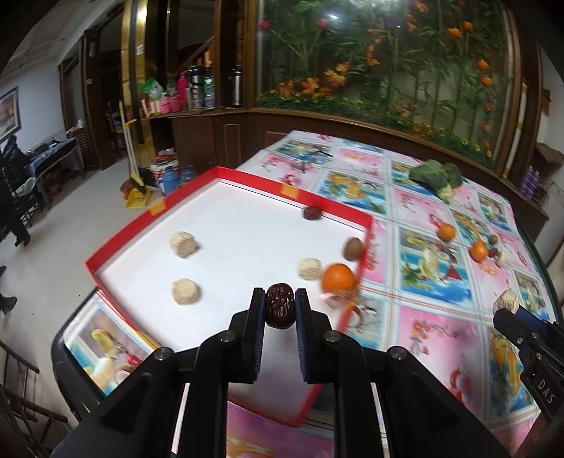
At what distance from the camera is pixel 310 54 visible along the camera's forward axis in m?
0.978

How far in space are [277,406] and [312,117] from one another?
1.345 meters

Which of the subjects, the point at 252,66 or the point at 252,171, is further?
the point at 252,66

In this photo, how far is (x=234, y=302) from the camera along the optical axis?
0.192 meters

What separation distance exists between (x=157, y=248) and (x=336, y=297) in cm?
20.7

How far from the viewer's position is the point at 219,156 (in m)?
1.445

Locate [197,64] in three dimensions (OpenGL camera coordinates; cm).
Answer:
(-69.7, 148.1, -130.8)

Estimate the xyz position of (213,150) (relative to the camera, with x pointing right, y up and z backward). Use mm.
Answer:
(-469, 619, -1401)

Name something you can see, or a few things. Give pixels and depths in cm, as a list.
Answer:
- dark red date (279,305): 10.7 cm
- red-rimmed tray (246,175): 33.3 cm
- kiwi (353,247): 23.6 cm

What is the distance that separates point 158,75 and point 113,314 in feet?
7.022

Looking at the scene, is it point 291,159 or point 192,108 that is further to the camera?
point 192,108

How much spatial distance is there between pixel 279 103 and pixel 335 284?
1397 mm

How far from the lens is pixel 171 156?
1631mm

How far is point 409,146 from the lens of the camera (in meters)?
1.034

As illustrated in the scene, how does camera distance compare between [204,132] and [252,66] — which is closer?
[252,66]

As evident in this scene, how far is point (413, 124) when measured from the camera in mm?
1010

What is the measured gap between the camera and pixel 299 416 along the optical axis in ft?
0.350

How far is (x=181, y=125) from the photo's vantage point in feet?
4.402
